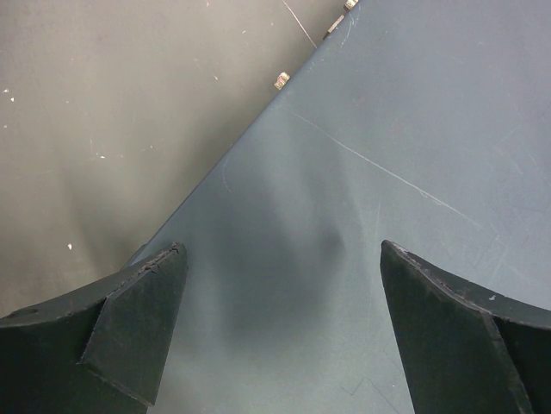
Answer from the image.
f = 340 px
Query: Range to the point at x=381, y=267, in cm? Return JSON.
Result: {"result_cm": 14.6}
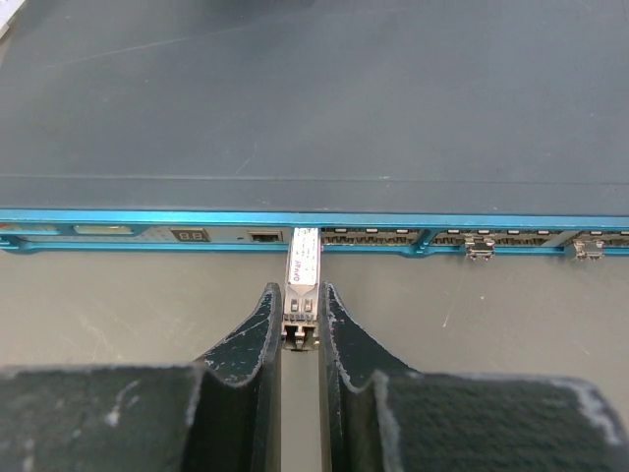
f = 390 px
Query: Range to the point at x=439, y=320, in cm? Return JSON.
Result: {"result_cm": 18.8}
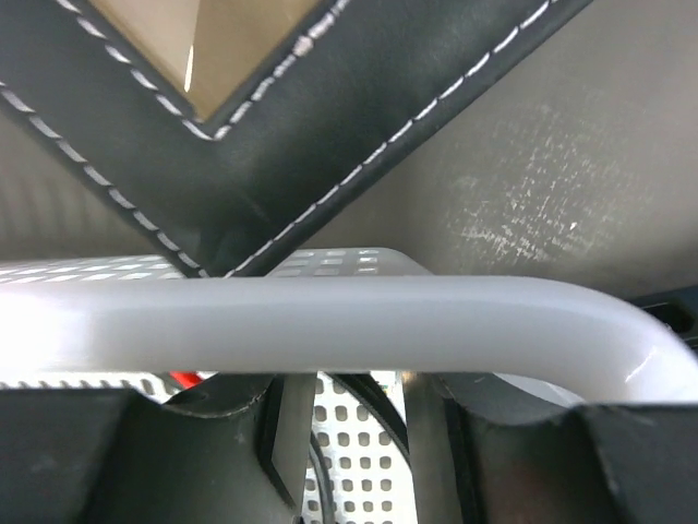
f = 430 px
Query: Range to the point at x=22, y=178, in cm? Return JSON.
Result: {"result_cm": 16.0}
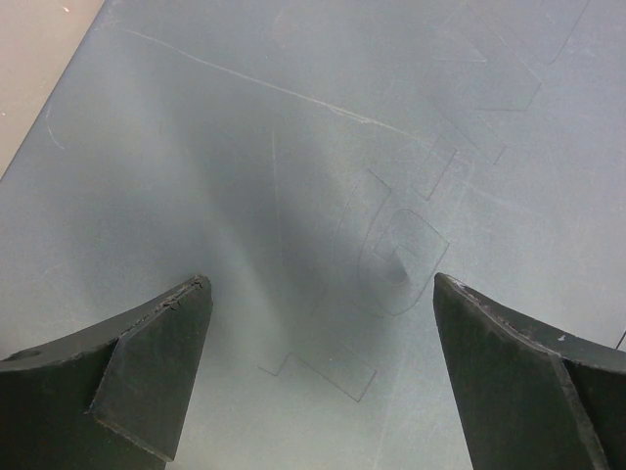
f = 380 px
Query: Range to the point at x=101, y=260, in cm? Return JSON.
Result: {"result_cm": 14.6}
